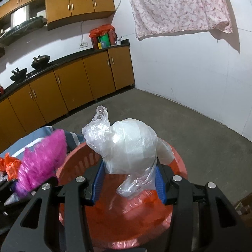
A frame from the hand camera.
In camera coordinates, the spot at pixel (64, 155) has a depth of 161 mm.
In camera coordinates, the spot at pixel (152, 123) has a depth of 1147 mm.
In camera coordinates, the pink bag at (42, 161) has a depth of 128 mm.
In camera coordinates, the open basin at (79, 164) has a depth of 290 mm.
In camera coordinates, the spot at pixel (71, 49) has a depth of 1603 mm.
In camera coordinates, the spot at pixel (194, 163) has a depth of 697 mm.
